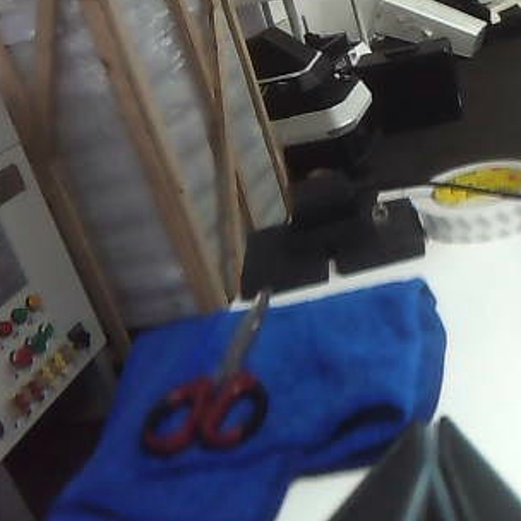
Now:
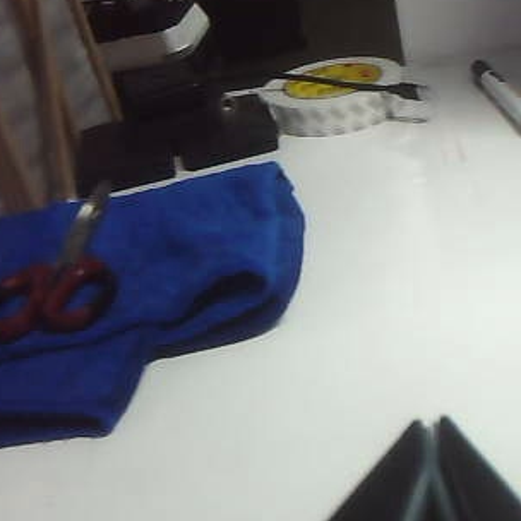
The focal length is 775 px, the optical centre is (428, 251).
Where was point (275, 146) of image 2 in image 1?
[422, 252]
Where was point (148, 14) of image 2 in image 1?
[317, 92]
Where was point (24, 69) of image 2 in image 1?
[207, 148]
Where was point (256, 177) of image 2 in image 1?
[401, 295]
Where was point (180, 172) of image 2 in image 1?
[333, 277]
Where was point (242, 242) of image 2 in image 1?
[384, 367]
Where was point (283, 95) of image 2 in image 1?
[432, 201]
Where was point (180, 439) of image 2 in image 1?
out of view
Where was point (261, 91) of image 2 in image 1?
[412, 195]
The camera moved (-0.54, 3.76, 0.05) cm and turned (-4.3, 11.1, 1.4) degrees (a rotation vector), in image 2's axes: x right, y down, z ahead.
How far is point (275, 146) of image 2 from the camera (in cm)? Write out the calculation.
Same point in image 1: (422, 252)
Lens distortion: small
With the camera's turn undone = (422, 252) rotated by (4.3, -11.1, -1.4) degrees = (269, 195)
Shift in y = 195 - 146 = 49 px
Pixels from centre = 195 - 251 = -56 px
Depth = (focal length * move down - pixels from centre * move ahead) / shift = (775 * 3.76 - (-56) * 0.05) / 49 = (2914 - (-2.8)) / 49 = 2916.8 / 49 = 59.5 cm
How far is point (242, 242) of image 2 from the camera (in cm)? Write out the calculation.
Same point in image 1: (384, 367)
Lens distortion: small
With the camera's turn undone = (384, 367) rotated by (4.3, -11.1, -1.4) degrees = (233, 313)
Shift in y = 313 - 242 = 71 px
Pixels from centre = 313 - 251 = 62 px
Depth = (focal length * move down - pixels from centre * move ahead) / shift = (775 * 3.76 - 62 * 0.05) / 71 = (2914 - 3.1) / 71 = 2910.9 / 71 = 41.0 cm
